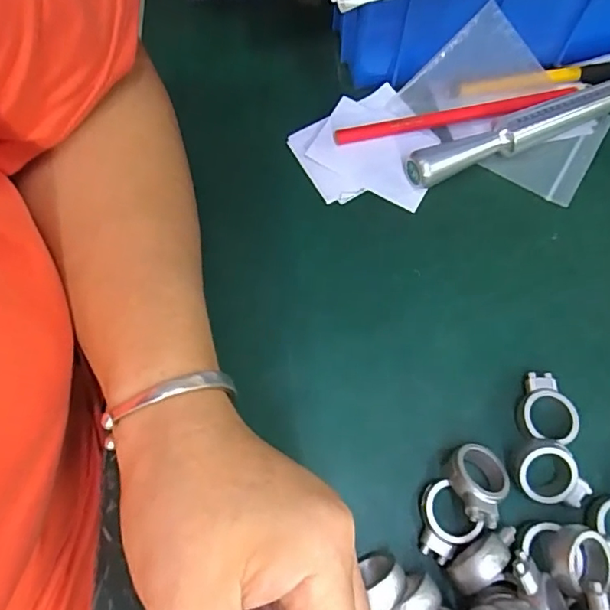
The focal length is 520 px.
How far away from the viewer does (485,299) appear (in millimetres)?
280

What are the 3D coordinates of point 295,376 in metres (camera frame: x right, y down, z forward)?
(-0.005, 0.034, 0.266)

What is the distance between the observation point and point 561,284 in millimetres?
284

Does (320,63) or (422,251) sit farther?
(320,63)

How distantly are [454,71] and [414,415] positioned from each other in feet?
0.67

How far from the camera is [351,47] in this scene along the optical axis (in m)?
0.31

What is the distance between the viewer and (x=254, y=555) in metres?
0.16

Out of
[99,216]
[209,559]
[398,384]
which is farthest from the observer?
[398,384]

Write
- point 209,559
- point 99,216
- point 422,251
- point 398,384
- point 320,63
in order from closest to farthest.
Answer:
point 209,559 < point 99,216 < point 398,384 < point 422,251 < point 320,63

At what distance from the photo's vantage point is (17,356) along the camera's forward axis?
0.18 meters

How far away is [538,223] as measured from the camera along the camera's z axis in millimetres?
295

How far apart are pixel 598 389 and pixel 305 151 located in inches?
7.97

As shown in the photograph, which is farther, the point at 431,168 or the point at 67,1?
the point at 431,168

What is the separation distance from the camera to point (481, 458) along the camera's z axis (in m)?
0.24

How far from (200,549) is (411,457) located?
122 millimetres

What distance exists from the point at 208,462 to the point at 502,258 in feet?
0.65

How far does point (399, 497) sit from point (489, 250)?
139 millimetres

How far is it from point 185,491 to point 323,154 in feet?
0.69

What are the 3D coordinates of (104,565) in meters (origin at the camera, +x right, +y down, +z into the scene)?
(-0.087, 0.110, 0.238)

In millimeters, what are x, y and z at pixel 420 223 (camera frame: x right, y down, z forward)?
(67, -49, 295)

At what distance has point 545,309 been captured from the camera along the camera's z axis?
27.8 cm

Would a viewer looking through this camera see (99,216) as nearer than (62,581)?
Yes

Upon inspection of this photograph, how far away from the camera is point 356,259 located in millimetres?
291
